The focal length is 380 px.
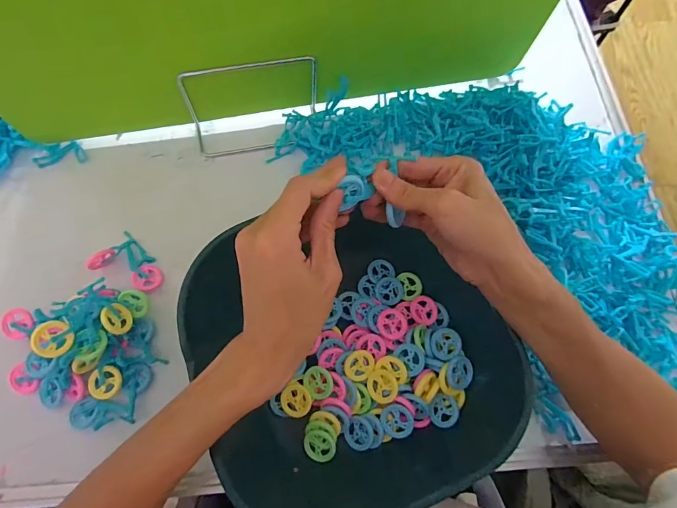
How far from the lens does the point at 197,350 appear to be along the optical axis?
0.974 feet

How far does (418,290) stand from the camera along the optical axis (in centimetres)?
39.7

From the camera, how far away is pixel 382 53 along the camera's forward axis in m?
0.467

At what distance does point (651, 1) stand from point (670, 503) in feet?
5.249

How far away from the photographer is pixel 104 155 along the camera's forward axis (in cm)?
43.8

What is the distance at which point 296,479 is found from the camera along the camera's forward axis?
0.335 m

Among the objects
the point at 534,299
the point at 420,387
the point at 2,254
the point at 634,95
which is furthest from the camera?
the point at 634,95

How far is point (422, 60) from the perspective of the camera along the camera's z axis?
0.461 metres

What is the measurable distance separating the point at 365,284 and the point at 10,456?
371 millimetres

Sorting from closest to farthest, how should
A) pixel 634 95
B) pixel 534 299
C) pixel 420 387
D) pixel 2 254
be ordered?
1. pixel 534 299
2. pixel 420 387
3. pixel 2 254
4. pixel 634 95

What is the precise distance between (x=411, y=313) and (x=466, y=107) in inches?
10.03

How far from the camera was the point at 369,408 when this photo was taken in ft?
1.172

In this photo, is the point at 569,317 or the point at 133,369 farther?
the point at 133,369

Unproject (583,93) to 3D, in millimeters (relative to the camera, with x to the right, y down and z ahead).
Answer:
(335, -221, 540)

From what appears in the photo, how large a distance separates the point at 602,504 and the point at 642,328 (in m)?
0.347

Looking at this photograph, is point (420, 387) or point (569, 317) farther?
point (420, 387)

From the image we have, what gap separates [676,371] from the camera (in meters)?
0.402

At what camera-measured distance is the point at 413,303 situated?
0.393 metres

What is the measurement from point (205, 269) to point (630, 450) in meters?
0.374

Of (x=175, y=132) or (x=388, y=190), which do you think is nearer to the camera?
(x=388, y=190)

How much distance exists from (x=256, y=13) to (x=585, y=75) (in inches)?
17.60

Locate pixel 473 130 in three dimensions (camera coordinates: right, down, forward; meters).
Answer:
(0.154, -0.141, 0.445)

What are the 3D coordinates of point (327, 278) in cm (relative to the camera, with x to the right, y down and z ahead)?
(-0.8, 1.5, 24.2)
